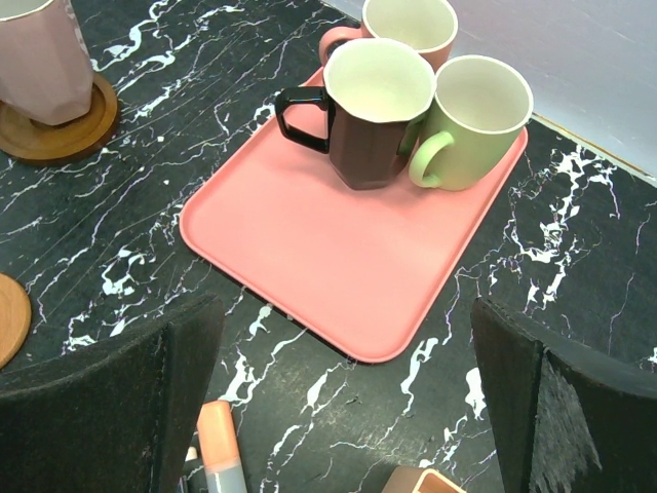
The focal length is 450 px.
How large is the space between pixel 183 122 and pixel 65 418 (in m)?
0.406

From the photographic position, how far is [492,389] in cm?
12.3

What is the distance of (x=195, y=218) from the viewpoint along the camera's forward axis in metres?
0.395

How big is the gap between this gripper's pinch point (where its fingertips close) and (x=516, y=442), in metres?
0.067

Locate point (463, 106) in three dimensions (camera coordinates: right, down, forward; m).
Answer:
(0.117, -0.121, 0.376)

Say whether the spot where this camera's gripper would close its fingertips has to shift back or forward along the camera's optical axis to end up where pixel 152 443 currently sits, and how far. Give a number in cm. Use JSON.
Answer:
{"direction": "back", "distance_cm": 4.6}

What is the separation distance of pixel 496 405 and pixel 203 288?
29.4 centimetres

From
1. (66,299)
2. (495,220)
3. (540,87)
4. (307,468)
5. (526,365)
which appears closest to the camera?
(526,365)

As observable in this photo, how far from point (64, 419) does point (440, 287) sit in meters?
0.328

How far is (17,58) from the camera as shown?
342 millimetres

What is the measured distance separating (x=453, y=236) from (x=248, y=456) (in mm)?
246

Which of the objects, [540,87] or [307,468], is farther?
[540,87]

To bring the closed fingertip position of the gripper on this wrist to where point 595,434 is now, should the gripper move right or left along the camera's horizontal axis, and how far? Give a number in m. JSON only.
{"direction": "right", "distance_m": 0.037}

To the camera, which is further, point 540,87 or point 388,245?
point 540,87

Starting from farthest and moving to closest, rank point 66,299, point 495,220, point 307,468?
point 495,220
point 66,299
point 307,468

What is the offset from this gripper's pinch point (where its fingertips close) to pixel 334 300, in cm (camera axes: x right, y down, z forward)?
(0.0, 2.5, 22.1)

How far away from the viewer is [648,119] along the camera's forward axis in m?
0.419

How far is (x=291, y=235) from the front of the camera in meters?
0.393

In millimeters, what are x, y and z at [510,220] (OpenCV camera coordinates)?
(175, -25, 413)

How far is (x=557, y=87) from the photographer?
45.1 centimetres

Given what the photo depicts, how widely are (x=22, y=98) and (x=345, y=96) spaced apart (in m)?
0.259

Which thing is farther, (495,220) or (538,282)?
(495,220)

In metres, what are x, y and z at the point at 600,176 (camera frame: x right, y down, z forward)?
(0.284, -0.074, 0.440)

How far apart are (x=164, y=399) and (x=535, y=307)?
0.347 m

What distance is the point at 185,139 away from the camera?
17.09 inches

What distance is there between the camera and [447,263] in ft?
1.271

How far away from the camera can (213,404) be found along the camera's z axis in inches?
12.56
